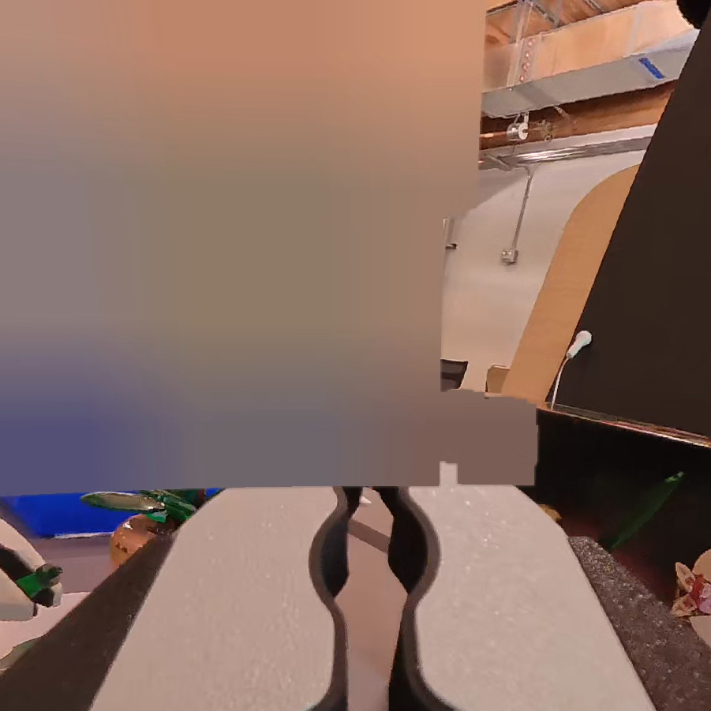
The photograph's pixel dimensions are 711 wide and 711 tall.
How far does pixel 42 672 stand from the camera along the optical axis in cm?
6.9

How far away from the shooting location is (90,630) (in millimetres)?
75

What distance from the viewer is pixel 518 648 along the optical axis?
70mm

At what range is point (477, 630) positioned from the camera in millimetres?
73

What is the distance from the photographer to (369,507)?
2.749 ft
